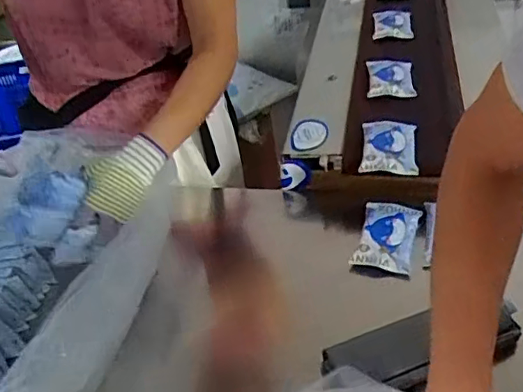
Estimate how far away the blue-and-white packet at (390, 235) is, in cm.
83.5
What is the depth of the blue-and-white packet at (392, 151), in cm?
88.5
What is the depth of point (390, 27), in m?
1.283
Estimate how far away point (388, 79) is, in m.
1.067
